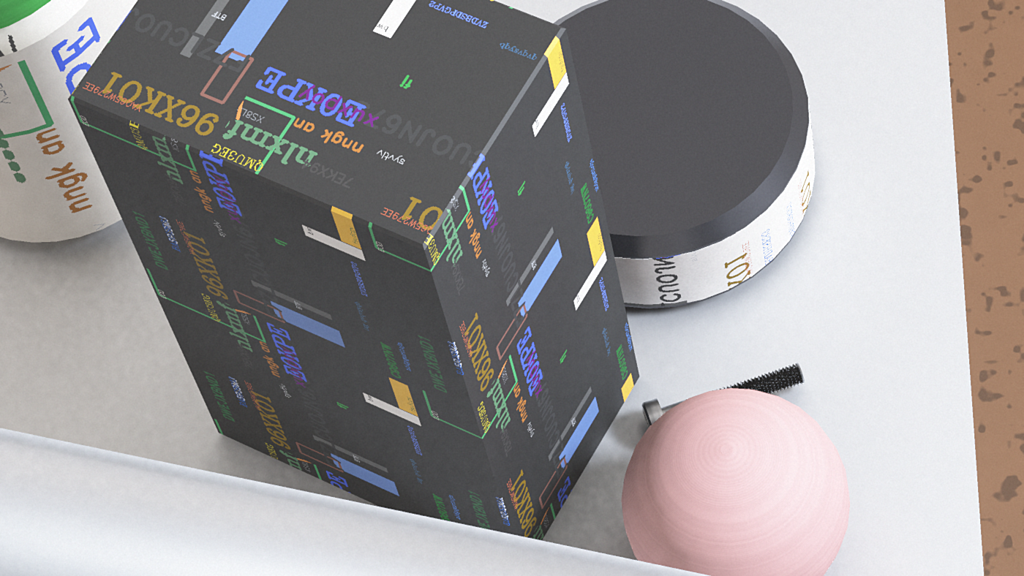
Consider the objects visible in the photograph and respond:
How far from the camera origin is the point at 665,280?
2.880 feet

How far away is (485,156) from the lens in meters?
0.731

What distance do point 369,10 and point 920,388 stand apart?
0.204 metres

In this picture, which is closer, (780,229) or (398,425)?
(398,425)

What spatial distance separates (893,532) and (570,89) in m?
0.165

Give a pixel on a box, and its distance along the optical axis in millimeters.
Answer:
(374, 240), 730 millimeters

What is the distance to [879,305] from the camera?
887 millimetres

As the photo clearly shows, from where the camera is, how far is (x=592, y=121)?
88.6 centimetres

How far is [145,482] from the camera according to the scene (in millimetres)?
439

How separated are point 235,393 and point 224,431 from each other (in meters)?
0.032

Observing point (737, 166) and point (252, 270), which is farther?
point (737, 166)

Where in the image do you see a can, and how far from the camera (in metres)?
(692, 142), 0.879 metres

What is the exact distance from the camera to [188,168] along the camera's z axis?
2.463 ft

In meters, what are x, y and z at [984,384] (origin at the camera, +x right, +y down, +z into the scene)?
(0.157, 0.032, 1.109)

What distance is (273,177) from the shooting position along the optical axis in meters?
0.734

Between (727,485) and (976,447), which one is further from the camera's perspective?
(976,447)

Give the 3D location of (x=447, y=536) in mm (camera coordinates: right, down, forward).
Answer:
(-9, 33, 448)

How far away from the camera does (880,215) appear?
2.954 ft

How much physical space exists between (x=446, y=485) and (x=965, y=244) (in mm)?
352
